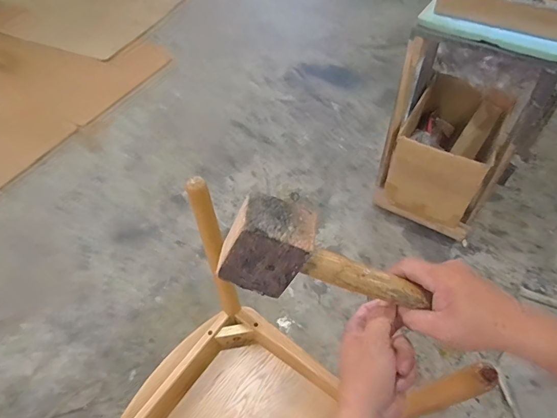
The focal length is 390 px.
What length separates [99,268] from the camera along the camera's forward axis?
64.06 inches

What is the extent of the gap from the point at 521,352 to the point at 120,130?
7.209 ft

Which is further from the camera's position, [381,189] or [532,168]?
[532,168]

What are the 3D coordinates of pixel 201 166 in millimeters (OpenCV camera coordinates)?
(-380, -210, 1944)

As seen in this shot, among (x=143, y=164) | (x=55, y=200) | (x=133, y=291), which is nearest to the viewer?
(x=133, y=291)

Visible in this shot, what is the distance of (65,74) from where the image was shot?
250.3 cm

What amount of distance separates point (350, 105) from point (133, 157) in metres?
1.205

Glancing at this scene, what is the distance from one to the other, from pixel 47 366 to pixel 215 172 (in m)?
1.044

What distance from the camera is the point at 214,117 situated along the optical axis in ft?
7.103

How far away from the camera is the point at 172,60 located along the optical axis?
8.195ft

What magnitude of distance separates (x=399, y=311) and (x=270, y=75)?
85.26 inches

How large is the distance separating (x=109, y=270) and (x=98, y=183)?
18.94 inches

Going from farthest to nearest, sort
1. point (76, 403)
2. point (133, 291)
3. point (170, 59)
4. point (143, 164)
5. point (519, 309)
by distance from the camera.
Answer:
1. point (170, 59)
2. point (143, 164)
3. point (133, 291)
4. point (76, 403)
5. point (519, 309)

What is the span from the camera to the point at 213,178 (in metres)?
1.905

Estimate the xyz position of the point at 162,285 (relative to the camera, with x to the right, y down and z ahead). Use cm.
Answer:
(-45.8, 30.2, 154.7)

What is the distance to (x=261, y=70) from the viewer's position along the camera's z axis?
7.801 feet

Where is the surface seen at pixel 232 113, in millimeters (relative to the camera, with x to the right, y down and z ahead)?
(-255, -523, 2150)

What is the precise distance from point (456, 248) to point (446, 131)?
19.20 inches

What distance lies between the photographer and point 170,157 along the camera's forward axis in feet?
6.597

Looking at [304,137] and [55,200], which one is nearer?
[55,200]

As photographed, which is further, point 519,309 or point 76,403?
point 76,403

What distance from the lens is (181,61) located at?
8.131 ft

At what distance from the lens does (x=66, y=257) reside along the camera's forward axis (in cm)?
164.1
